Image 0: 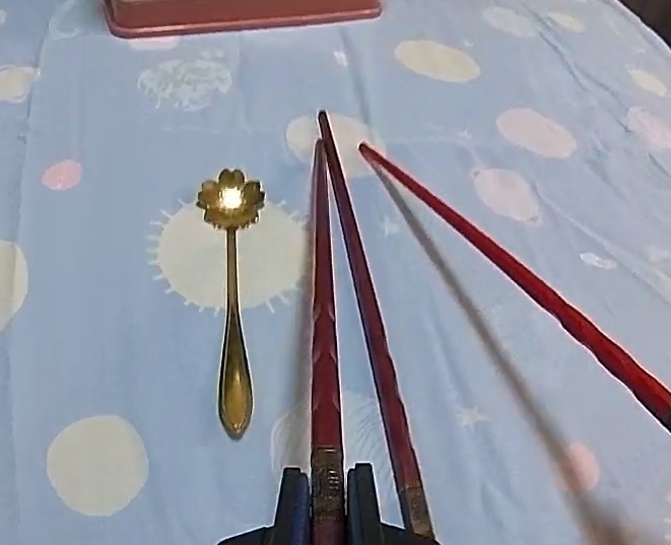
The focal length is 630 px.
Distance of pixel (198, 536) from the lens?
17.5 cm.
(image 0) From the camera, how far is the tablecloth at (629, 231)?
30.5 cm.
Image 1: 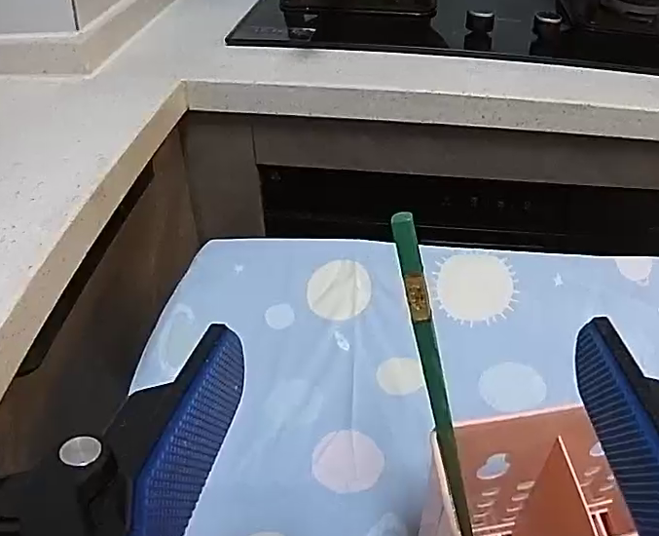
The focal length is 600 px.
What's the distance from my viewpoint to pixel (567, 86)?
64.7 cm.
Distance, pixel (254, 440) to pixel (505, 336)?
20.3 cm.
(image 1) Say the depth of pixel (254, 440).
39.5 cm.
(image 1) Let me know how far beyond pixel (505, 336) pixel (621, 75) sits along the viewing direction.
22.3 cm.
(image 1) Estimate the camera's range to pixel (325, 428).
40.2 cm.
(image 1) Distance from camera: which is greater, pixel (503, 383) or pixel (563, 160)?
Pixel (563, 160).
